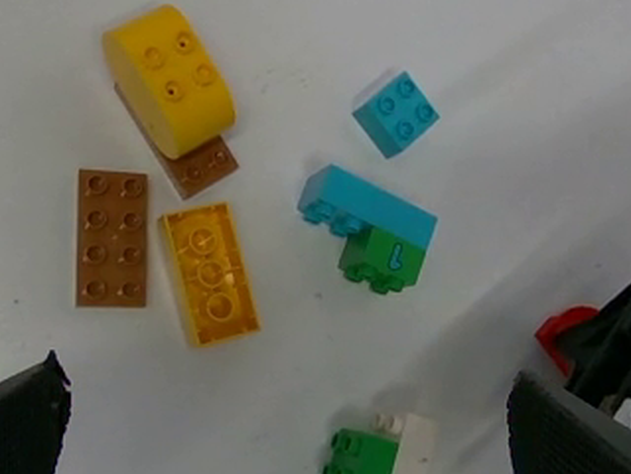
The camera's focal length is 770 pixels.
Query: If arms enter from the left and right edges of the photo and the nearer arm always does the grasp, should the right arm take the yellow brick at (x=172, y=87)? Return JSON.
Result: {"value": "no"}
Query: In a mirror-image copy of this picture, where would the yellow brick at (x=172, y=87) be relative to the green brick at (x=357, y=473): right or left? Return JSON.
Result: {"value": "right"}
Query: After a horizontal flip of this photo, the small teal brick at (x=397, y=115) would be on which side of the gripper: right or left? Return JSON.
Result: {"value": "left"}
